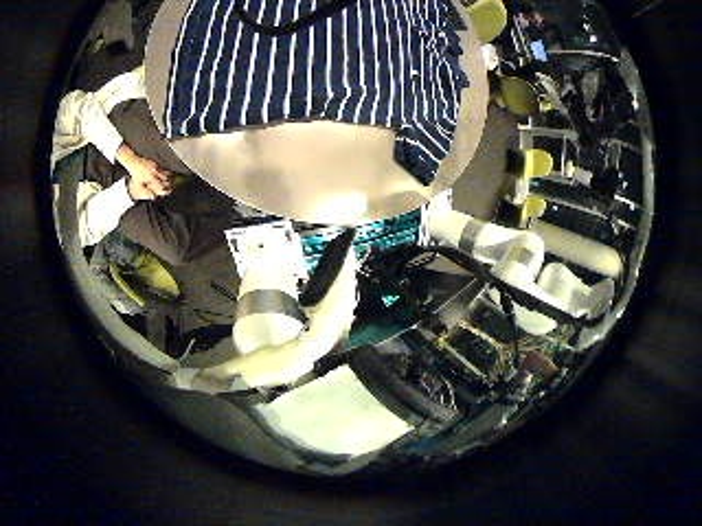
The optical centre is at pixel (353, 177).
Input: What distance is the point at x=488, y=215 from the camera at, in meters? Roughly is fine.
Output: Roughly 2.11 m.
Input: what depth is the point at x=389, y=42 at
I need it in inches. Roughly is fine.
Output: Roughly 10 in.
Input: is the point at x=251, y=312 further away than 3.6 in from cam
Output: Yes.
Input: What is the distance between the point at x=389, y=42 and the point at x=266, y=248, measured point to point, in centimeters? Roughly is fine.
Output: Roughly 45 cm.
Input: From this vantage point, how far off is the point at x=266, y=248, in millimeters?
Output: Roughly 272 mm.
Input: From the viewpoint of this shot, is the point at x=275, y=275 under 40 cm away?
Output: Yes.
